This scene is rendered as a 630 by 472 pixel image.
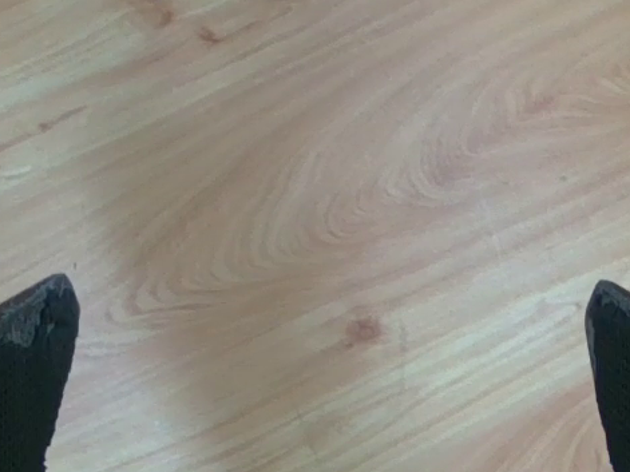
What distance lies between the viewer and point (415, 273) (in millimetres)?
384

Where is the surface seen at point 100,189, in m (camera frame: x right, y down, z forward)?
(-0.088, -0.020, 0.360)

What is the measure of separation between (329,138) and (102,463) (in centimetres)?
16.6

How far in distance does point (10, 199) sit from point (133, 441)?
113mm

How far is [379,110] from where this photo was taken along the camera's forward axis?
0.375 metres

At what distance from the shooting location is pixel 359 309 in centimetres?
38.1

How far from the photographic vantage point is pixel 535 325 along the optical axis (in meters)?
0.395

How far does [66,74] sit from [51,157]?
0.034m

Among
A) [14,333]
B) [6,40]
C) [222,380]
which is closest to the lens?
[14,333]

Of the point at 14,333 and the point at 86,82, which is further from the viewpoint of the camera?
the point at 86,82

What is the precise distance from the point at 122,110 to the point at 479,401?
0.202m

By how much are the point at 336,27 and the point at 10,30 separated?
13.4 centimetres

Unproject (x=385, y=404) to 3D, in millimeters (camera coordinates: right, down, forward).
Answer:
(31, 74, 387)

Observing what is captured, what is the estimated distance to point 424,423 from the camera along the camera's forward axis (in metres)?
0.390

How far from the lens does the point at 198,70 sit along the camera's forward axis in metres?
0.362

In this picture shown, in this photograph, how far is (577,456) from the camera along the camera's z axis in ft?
1.324

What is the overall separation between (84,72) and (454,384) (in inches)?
8.21

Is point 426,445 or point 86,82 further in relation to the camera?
point 426,445

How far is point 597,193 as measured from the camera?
0.395 metres

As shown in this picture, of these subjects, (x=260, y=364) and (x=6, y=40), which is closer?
(x=6, y=40)

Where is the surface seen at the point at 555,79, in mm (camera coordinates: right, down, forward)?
(109, -71, 387)

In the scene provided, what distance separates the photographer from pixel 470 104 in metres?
0.381

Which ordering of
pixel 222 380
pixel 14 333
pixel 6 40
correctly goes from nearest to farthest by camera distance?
pixel 14 333, pixel 6 40, pixel 222 380
